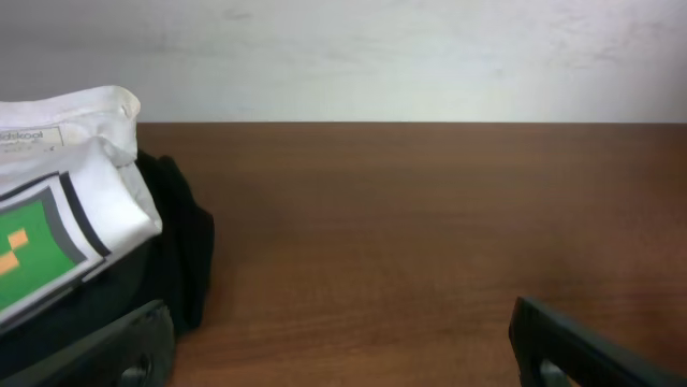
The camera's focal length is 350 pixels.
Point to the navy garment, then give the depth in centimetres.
[184, 247], 31.8 centimeters
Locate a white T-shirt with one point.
[66, 215]
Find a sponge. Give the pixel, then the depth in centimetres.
Not found
